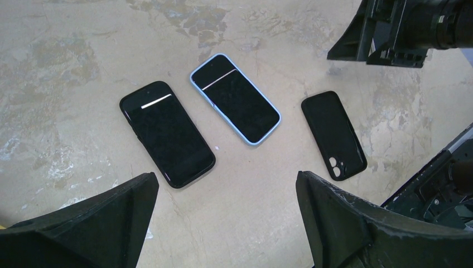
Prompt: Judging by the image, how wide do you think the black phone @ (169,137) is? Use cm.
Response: 7.4 cm

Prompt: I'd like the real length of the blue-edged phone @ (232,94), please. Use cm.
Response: Around 15.1 cm long.

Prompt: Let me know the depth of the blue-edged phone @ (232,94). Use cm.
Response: About 37.7 cm.

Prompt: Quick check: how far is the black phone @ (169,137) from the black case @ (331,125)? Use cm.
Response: Straight line: 27.1 cm.

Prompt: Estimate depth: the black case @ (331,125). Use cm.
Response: The black case @ (331,125) sits about 41.8 cm away.

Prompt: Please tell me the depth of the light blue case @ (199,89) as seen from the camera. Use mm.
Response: I'd estimate 367 mm.

